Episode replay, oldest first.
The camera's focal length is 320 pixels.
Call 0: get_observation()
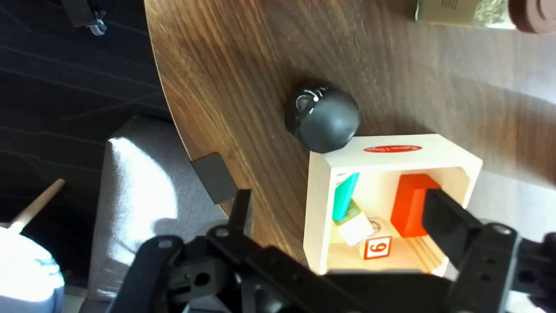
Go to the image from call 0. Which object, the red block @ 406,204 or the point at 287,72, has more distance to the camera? Probably the red block @ 406,204.
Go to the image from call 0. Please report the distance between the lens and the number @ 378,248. That's 314 mm.
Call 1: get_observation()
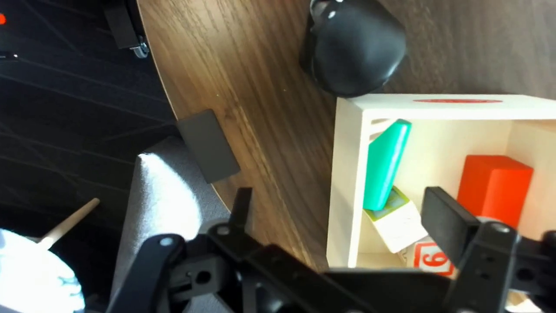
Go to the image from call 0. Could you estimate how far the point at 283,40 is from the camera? It's roughly 254 mm from the lens.
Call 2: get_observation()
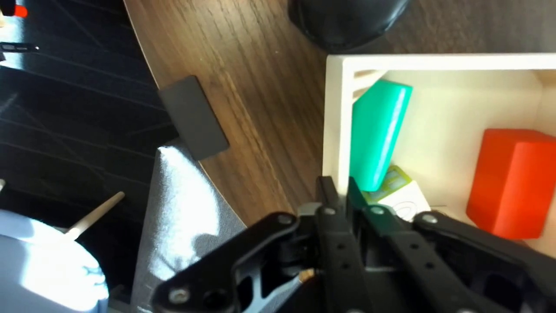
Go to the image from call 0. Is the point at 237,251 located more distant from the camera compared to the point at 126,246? no
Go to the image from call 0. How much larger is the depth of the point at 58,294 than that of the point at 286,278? Depth difference is 994 mm.
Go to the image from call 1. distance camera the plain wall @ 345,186 190 mm or so.
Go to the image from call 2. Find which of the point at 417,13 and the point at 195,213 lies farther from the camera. The point at 195,213 is more distant.
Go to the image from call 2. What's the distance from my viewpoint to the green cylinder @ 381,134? Around 170 mm.
